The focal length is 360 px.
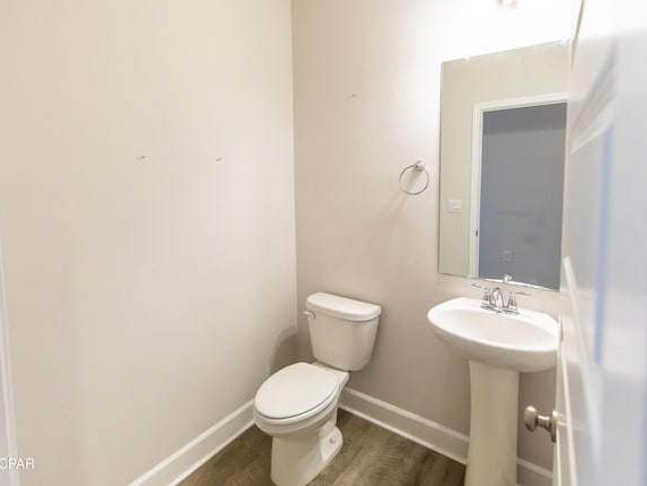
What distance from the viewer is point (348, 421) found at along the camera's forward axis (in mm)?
2109

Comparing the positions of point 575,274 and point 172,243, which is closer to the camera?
point 575,274

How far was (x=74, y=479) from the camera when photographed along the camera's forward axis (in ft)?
4.38

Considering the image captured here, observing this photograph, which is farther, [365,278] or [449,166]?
[365,278]

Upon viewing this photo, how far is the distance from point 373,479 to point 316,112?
195 centimetres

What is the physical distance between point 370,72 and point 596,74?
67.0 inches

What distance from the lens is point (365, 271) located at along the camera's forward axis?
2039 millimetres

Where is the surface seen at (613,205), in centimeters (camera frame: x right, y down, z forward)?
(21, -3, 26)

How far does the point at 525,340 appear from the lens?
146 cm

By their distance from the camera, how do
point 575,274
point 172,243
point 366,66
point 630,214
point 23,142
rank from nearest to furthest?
point 630,214 < point 575,274 < point 23,142 < point 172,243 < point 366,66

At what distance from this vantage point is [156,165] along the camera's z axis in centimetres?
152

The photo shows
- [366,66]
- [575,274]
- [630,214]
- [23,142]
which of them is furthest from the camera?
[366,66]

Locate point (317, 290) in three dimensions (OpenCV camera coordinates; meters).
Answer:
(-0.04, 0.30, 2.25)

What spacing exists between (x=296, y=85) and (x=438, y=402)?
196cm

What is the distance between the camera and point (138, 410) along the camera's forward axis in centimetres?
153

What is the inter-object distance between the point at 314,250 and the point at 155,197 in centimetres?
100

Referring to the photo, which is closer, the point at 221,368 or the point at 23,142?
the point at 23,142

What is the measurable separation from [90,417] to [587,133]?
5.69 feet

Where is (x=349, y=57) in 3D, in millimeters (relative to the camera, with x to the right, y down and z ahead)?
(140, -1008, 1958)

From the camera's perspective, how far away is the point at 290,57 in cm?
217

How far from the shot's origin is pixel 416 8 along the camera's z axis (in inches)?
67.6

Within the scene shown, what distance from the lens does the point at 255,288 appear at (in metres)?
2.06

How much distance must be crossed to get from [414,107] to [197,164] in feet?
3.58
